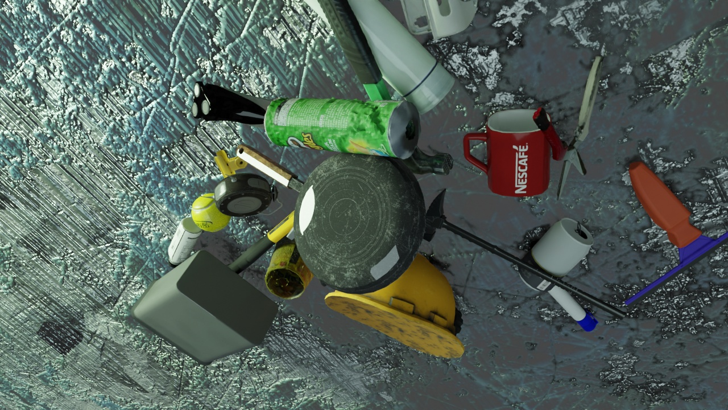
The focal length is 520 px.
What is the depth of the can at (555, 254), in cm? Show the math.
Opposite edges: (582, 225), (528, 286)
Real span ≈ 12.7 cm
Span in pixels = sqrt((582 - 528)^2 + (286 - 225)^2) = 81 px
Depth = focal length * real span / span in pixels = 520 * 12.7 / 81 = 81.5 cm
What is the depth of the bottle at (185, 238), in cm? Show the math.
Opposite edges: (193, 221), (171, 264)
Real span ≈ 8.9 cm
Span in pixels = sqrt((193 - 171)^2 + (264 - 221)^2) = 48 px
Depth = focal length * real span / span in pixels = 520 * 8.9 / 48 = 96.4 cm
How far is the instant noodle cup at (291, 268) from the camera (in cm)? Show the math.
Opposite edges: (294, 239), (273, 294)
Real span ≈ 10.0 cm
Span in pixels = sqrt((294 - 273)^2 + (294 - 239)^2) = 59 px
Depth = focal length * real span / span in pixels = 520 * 10.0 / 59 = 88.1 cm
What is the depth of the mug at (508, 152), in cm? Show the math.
Opposite edges: (463, 155), (553, 155)
Real span ≈ 12.4 cm
Span in pixels = 553 - 463 = 90 px
Depth = focal length * real span / span in pixels = 520 * 12.4 / 90 = 71.6 cm
